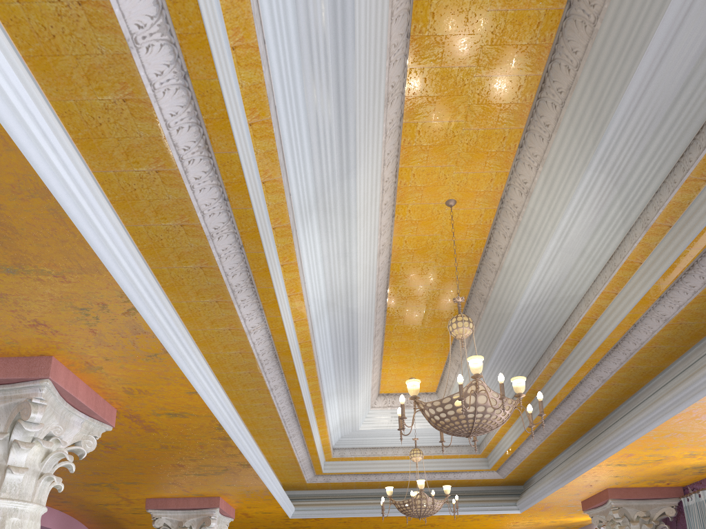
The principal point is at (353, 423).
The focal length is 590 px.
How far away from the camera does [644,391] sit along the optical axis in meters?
6.14

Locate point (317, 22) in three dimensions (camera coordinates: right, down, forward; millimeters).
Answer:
(-178, -2006, 2953)

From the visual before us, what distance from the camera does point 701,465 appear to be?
7.12 metres

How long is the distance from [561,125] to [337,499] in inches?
306

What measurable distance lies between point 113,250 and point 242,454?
11.7ft

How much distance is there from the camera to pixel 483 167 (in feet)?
15.2

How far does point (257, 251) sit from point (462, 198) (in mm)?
2046

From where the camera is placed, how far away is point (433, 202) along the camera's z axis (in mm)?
5012

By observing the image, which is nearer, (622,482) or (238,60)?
(238,60)

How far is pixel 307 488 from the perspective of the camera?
34.8 feet

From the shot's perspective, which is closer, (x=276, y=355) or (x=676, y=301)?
(x=676, y=301)

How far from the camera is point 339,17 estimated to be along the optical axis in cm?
294

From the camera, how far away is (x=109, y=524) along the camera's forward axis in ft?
34.5

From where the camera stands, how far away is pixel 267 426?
23.3 feet

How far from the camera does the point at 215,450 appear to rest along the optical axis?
6027 millimetres

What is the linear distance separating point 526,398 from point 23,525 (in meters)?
5.53

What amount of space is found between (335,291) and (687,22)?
3153mm

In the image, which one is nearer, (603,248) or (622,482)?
(603,248)

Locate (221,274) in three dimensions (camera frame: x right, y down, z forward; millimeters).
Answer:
(-876, -992, 3939)

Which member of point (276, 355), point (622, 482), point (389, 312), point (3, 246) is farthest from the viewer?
point (622, 482)

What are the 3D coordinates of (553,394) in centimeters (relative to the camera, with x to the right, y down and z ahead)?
(223, -32, 658)

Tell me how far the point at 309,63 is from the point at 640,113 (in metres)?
2.00

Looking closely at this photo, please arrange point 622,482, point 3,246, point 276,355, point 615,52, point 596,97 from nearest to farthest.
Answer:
point 3,246 < point 615,52 < point 596,97 < point 276,355 < point 622,482
